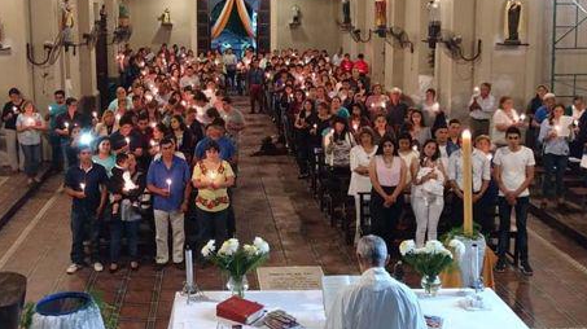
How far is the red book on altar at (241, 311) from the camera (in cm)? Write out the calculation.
Edges: (217, 303), (261, 316)
Physical size ≈ 30.9 cm
Apparent size = √((261 − 217)² + (316 − 303)²) = 46 px
Focal length ≈ 990 px
Distance = focal length × physical size ÷ apparent size = 990 × 30.9 ÷ 46 = 665.0 cm
